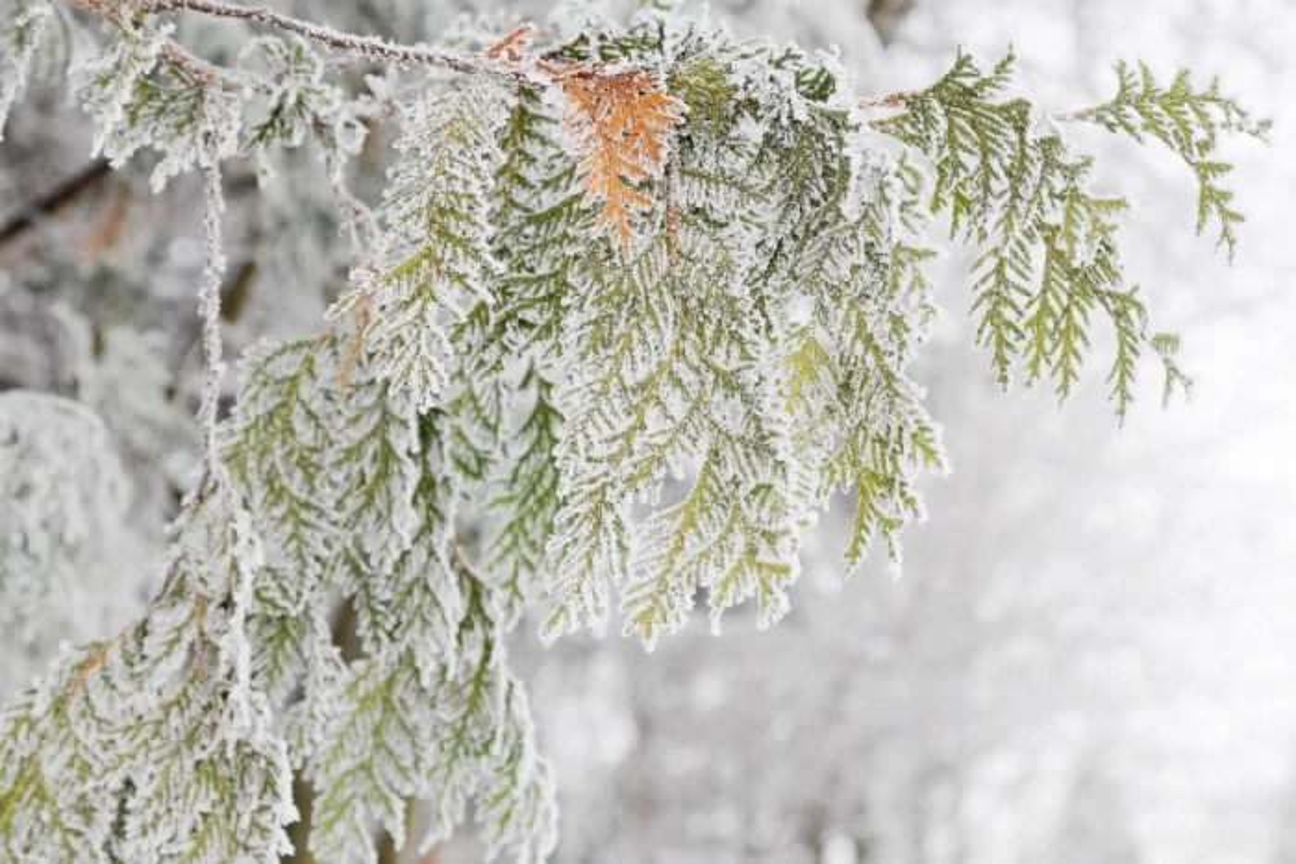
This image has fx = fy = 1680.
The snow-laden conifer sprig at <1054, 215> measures 10 cm across.
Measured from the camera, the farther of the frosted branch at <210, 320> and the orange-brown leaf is the frosted branch.
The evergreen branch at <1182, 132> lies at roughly 49 cm from the camera.
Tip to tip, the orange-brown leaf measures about 5 cm.
